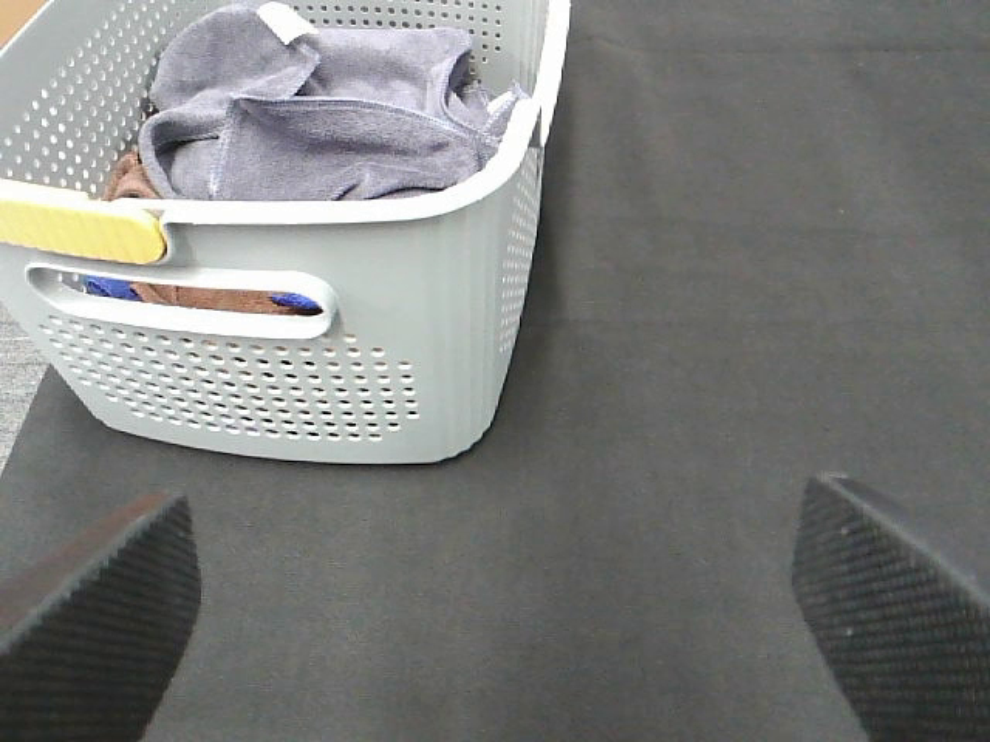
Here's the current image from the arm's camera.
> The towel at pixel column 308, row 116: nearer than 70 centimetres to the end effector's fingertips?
Yes
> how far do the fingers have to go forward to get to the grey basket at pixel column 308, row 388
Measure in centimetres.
21.3 centimetres
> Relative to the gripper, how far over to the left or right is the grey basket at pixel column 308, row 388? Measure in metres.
Left 0.080 metres
